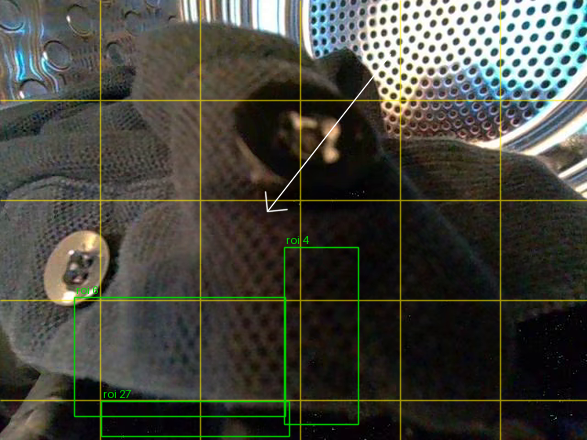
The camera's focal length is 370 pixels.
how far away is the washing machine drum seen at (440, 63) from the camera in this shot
roughly 44.5 cm

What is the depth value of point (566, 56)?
roughly 38.0 cm

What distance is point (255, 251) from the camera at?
roughly 8.1 cm

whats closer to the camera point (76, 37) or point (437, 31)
point (76, 37)

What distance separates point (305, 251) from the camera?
roughly 7.9 cm

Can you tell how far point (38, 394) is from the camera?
roughly 7.1 cm

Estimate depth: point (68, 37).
roughly 37.2 cm

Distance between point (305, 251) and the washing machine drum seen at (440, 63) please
roughly 45.0 cm

